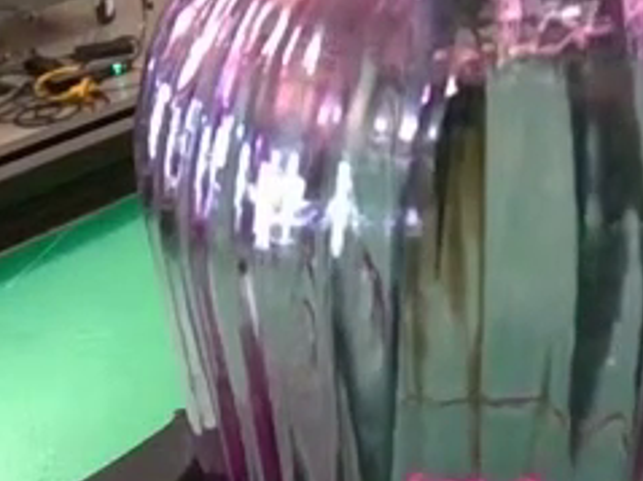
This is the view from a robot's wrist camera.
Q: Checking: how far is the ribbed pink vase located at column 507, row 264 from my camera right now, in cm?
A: The camera is 5.5 cm from the ribbed pink vase located at column 507, row 264.
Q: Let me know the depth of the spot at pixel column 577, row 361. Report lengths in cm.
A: The camera is 5.7 cm from the spot at pixel column 577, row 361.
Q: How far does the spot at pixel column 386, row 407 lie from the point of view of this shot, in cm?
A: 6.1 cm.
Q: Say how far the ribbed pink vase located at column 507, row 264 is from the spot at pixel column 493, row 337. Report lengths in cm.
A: They're about 0.5 cm apart.
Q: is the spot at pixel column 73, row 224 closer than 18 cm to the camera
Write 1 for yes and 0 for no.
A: 0
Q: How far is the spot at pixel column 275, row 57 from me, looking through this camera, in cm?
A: About 6.0 cm from the camera.
